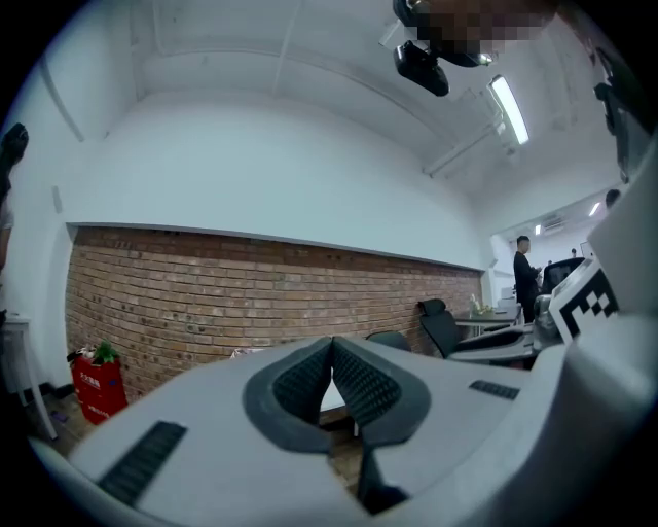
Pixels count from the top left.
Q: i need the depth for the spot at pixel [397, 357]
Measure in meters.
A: 0.07 meters
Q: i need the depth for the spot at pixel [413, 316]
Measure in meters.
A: 1.35 meters
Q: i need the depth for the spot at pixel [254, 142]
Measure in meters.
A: 0.93 meters
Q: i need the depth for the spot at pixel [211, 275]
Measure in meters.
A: 0.80 meters
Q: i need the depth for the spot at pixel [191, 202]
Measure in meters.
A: 0.70 meters
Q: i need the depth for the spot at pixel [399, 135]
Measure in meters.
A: 1.63 meters
